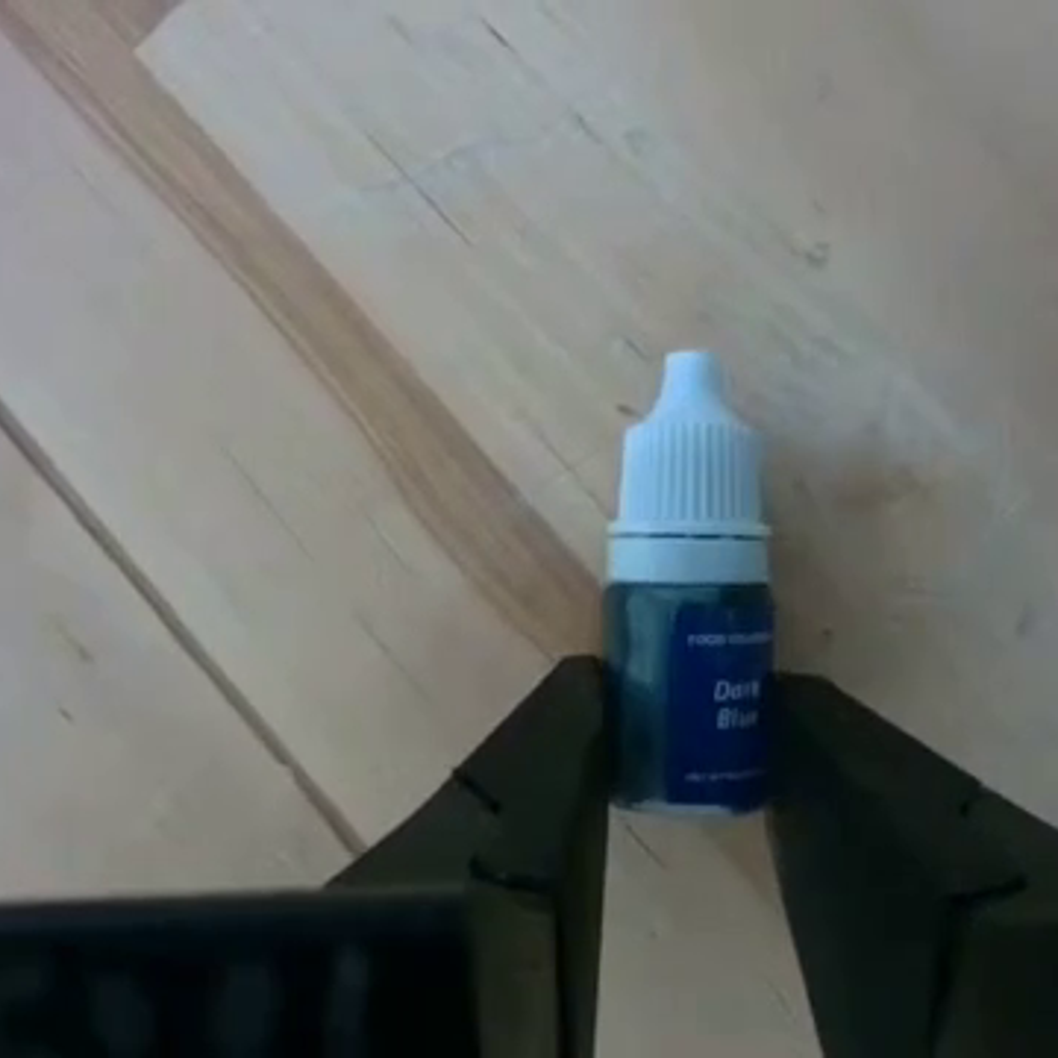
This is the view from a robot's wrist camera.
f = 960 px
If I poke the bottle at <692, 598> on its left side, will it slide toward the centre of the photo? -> no
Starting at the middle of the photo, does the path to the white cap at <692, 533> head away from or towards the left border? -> away from
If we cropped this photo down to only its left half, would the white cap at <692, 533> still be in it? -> no
